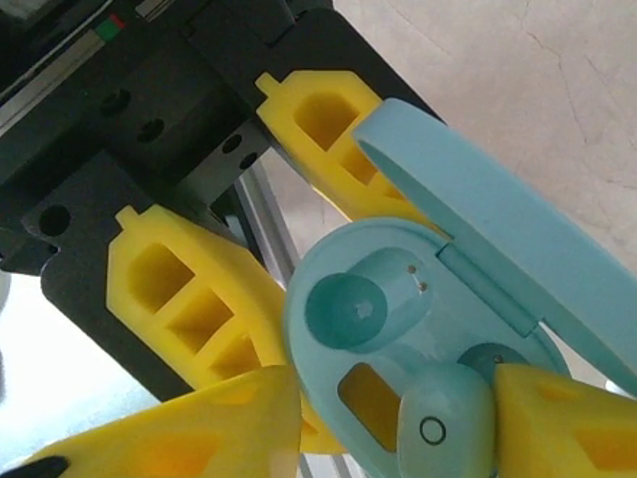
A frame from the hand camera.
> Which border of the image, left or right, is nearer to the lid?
right
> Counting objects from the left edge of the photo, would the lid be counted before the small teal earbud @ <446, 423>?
no
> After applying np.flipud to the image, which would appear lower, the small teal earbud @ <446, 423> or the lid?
the lid
